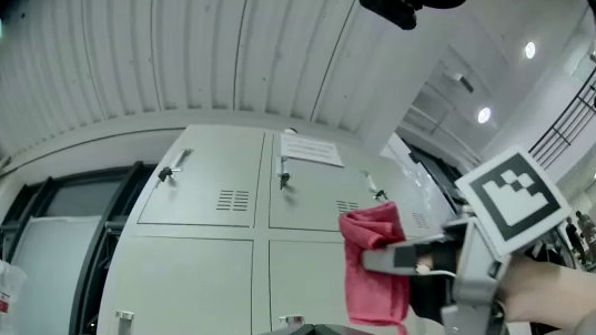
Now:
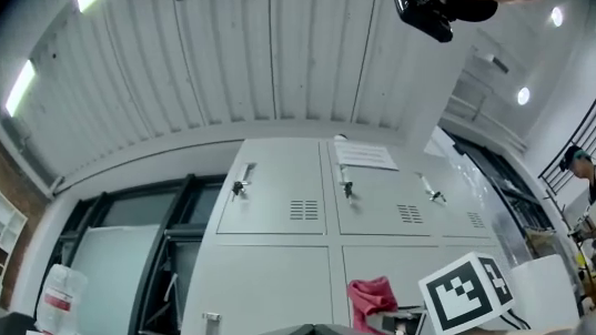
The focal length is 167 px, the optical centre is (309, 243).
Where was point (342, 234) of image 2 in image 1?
[270, 228]
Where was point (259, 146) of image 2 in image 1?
[200, 133]
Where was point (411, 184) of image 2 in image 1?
[355, 182]
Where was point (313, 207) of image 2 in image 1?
[243, 198]
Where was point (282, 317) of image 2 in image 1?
[196, 318]
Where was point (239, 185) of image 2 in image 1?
[167, 171]
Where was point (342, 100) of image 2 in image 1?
[304, 98]
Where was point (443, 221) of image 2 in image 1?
hidden
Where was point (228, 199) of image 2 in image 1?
[154, 185]
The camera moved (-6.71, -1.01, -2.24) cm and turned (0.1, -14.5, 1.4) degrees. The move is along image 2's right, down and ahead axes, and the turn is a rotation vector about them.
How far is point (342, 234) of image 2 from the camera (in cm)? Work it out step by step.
In image 1: (270, 228)
Lens distortion: small
Corrected for the turn = (270, 228) rotated by (-0.1, 14.5, -1.4) degrees = (313, 229)
Parallax in x = 313 - 342 = -29 px
Pixels from centre = 313 - 309 = 4 px
Depth = (focal length · move right - pixels from centre · move ahead) / parallax = (167 · (-6.71) - 4 · (-2.24)) / (-29) = (-1120.57 - (-8.96)) / (-29) = -1111.61 / (-29) = 38.3 cm
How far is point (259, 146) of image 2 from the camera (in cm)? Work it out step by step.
In image 1: (200, 133)
Lens distortion: too large to triangulate
Estimated depth ≈ 55.7 cm
